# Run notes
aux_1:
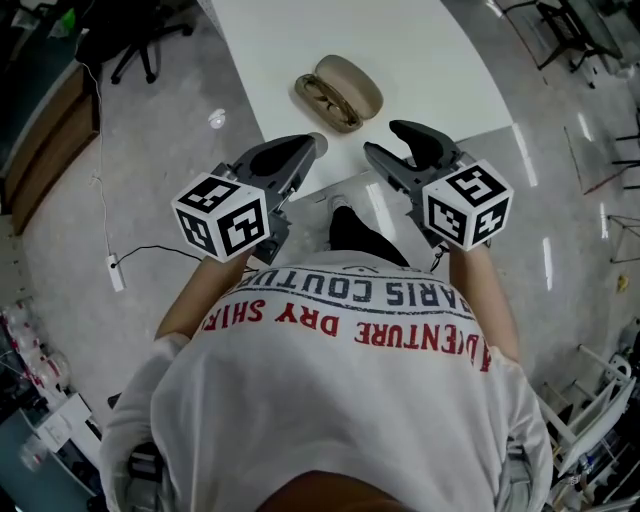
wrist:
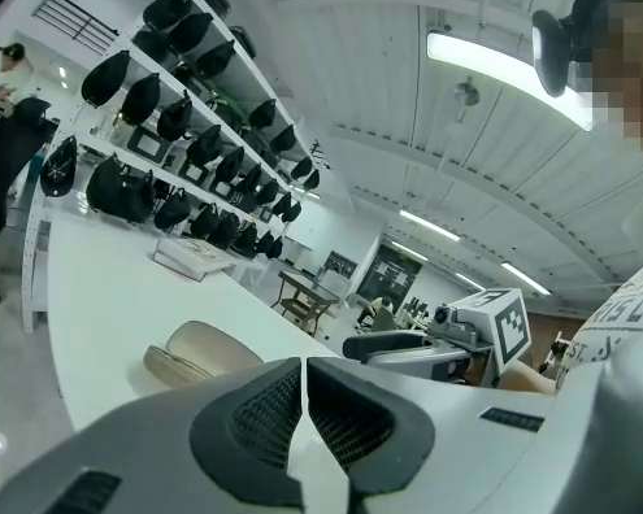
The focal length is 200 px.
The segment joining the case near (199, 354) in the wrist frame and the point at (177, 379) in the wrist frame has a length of 7.0 centimetres.
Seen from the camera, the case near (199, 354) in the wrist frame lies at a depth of 25.3 centimetres.
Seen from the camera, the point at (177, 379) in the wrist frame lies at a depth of 18.4 centimetres.
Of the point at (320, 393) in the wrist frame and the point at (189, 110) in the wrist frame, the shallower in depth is the point at (320, 393) in the wrist frame.
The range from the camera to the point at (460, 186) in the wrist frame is 253.4 centimetres.
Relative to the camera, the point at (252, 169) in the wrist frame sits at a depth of 130.0 centimetres.
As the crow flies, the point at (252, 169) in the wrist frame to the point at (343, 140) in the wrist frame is 212.3 centimetres.
